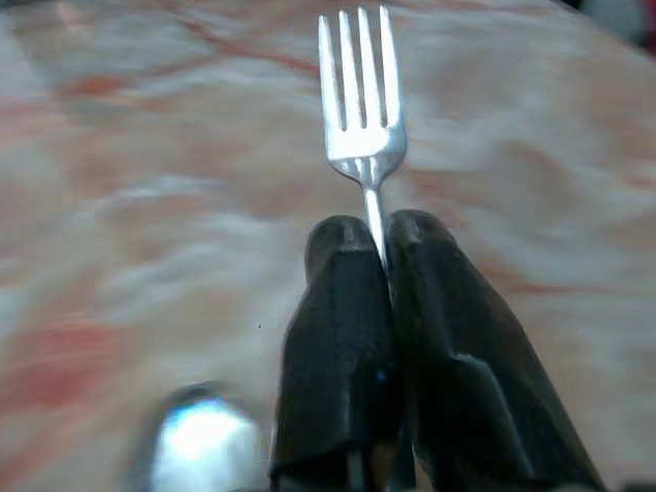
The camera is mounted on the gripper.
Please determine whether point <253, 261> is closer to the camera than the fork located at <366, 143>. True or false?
False
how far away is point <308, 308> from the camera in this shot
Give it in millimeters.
70 millimeters
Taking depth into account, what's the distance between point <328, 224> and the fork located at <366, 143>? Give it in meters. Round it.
0.03 meters
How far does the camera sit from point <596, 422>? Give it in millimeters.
126 millimeters
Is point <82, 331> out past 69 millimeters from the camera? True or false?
True
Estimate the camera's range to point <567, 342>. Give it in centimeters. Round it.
15 centimeters
